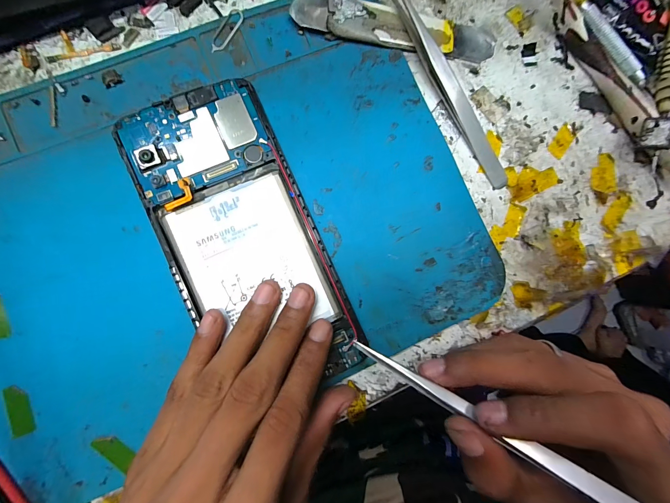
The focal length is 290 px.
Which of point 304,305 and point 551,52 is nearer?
point 304,305

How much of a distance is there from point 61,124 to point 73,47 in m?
0.04

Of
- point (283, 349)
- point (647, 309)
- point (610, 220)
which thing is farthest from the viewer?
point (647, 309)

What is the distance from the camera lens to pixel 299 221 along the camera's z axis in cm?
14.7

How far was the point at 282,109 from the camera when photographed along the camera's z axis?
15.7 centimetres

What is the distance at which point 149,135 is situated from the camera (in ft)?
0.47

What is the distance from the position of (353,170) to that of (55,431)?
19.3 centimetres

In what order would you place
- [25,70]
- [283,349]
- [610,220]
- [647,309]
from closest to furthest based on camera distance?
1. [283,349]
2. [25,70]
3. [610,220]
4. [647,309]

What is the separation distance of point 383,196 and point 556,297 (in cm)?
11.1

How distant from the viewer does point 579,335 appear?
1041 mm

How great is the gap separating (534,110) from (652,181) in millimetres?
83

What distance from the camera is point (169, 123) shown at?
0.480 ft

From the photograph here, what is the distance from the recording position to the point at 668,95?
0.520 feet

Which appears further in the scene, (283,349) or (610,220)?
(610,220)

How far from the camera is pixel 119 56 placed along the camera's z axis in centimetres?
15.3

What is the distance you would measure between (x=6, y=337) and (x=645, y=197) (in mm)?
351

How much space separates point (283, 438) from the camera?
0.11 m

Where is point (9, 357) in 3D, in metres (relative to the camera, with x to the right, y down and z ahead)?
(-0.155, 0.051, 0.140)

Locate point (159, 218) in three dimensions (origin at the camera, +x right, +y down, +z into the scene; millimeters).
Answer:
(-84, -16, 141)

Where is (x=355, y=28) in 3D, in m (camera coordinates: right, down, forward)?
(0.011, -0.121, 0.159)

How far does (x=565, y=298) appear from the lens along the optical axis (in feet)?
0.54

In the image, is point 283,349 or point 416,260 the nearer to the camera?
point 283,349

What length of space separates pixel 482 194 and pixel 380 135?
66mm
